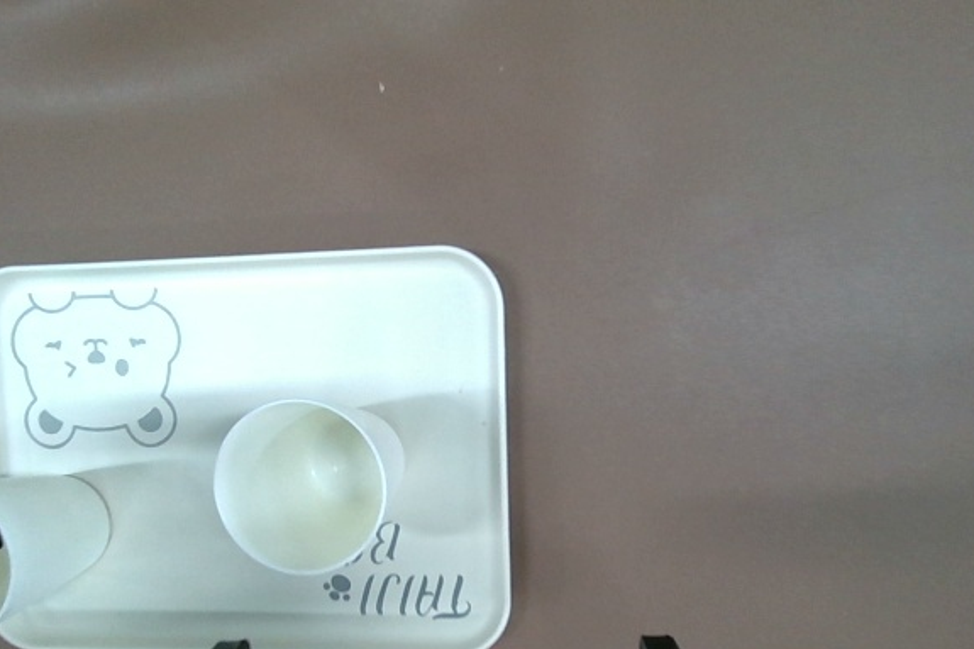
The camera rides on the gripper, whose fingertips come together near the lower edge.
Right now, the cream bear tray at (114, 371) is 304 mm from the gripper tips.
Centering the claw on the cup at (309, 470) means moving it 87 mm left and 3 mm up.
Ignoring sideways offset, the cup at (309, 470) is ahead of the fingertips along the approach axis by 203 mm.
